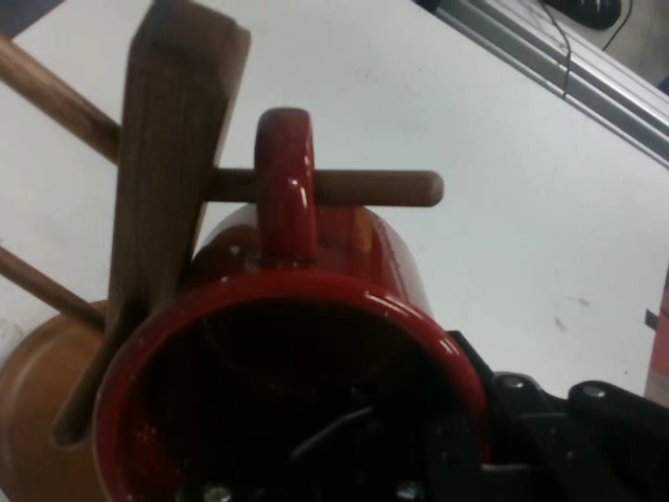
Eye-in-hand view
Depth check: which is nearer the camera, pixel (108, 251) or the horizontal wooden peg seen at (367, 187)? The horizontal wooden peg seen at (367, 187).
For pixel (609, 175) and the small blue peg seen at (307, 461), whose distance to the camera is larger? Small blue peg not found.
